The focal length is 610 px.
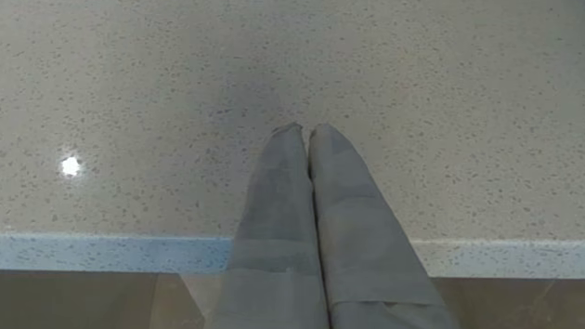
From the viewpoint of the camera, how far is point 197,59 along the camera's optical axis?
483 millimetres

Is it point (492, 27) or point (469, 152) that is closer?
point (469, 152)

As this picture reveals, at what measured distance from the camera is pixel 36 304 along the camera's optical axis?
633mm

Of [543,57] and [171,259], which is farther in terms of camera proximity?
[543,57]

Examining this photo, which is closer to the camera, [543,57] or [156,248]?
[156,248]

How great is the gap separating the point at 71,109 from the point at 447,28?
31.4 cm

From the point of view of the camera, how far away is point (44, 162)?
0.40 meters

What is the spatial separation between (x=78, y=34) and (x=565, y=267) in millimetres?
405

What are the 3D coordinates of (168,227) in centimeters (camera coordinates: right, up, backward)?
(-7.6, -3.9, -36.7)

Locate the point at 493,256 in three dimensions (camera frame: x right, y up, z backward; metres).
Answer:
(0.123, -0.057, -0.380)

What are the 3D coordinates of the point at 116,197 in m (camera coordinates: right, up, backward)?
(-0.112, -0.021, -0.379)

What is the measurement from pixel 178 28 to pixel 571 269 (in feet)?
1.14

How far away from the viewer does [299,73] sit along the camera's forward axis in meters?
0.48

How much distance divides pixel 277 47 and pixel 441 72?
5.18 inches

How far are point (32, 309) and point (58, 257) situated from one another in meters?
0.30

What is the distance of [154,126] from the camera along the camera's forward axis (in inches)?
16.77

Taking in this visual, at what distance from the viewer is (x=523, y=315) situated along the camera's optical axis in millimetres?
1234

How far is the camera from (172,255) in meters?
0.37

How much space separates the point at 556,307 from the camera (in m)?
1.25

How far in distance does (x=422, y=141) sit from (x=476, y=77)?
0.291 feet

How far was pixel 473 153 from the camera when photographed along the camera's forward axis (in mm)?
425
